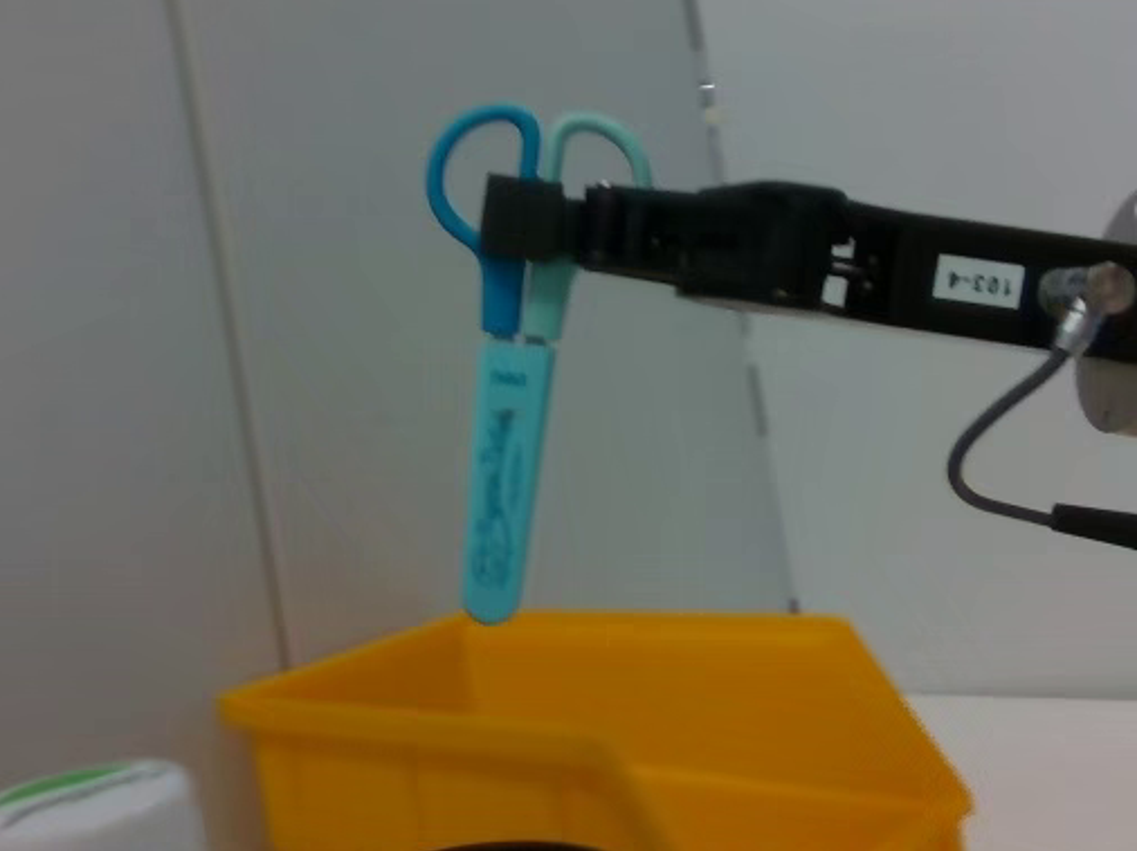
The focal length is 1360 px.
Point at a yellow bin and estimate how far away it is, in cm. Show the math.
Pixel: (744, 757)
Edges: (259, 763), (944, 763)
Size in the image = 944 - 259 = 685 px
Actual size ≈ 23.3 cm
Depth = focal length · actual size / size in the image = 1360 · 23.3 / 685 = 46.3 cm
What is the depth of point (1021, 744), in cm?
67.2
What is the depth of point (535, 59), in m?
0.72
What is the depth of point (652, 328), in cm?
76.9
